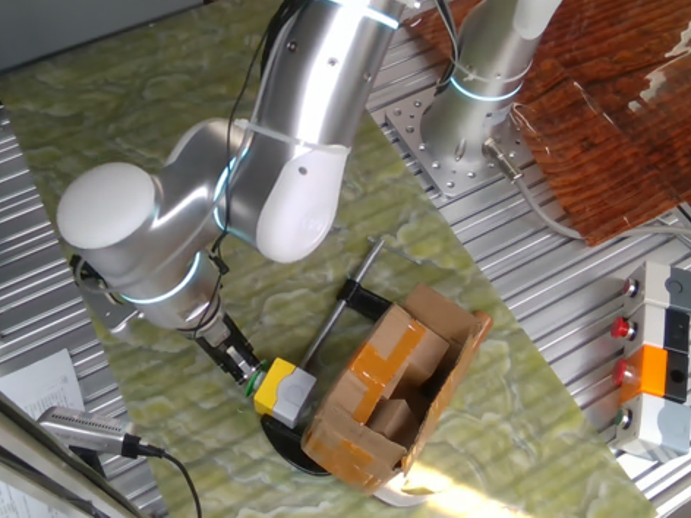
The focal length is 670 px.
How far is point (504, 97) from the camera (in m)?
1.080
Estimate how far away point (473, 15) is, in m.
0.996
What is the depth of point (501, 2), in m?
0.922
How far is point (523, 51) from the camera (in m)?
0.995
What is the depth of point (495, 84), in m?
1.048
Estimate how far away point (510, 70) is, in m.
1.025
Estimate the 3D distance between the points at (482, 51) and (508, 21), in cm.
7.2
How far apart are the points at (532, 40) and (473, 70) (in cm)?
9.8
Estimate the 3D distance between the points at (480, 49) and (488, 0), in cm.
7.7
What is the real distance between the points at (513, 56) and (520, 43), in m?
0.026
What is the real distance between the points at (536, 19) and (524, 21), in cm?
1.8
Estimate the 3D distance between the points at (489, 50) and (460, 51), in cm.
6.0
